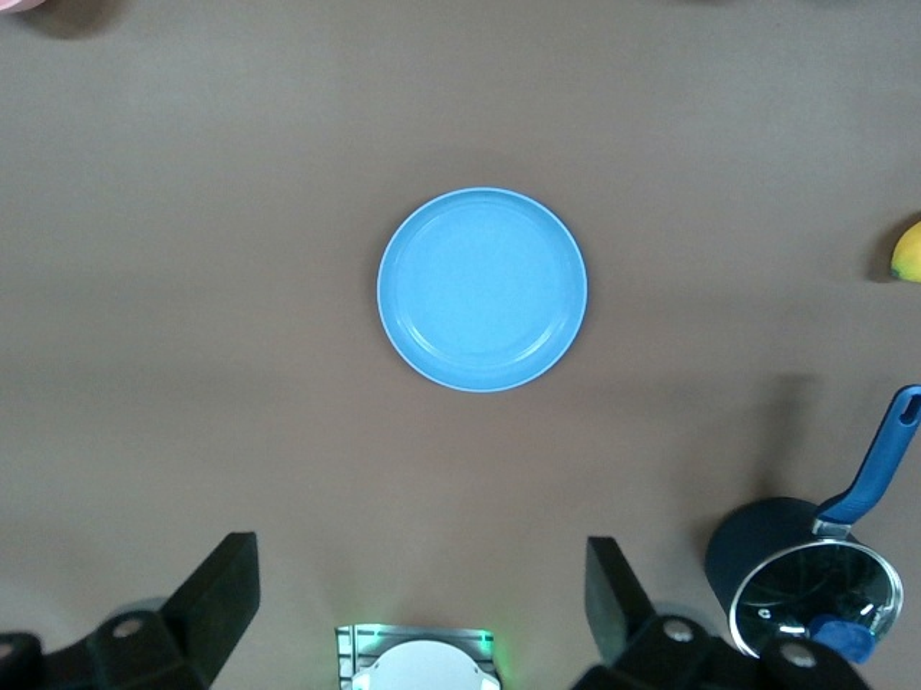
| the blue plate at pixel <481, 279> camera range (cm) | 54 |
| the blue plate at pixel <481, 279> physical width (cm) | 20 |
